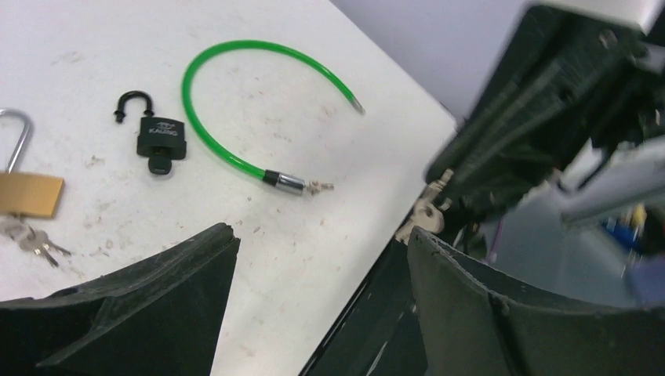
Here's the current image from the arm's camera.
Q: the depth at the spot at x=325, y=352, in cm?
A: about 42.1cm
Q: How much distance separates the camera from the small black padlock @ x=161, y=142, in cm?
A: about 41.7cm
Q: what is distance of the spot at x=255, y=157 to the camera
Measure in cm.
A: about 49.7cm
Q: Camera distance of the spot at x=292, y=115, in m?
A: about 0.560m
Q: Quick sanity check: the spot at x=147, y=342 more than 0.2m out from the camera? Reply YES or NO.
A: NO
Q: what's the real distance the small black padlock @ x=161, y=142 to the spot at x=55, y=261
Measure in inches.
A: about 6.6in
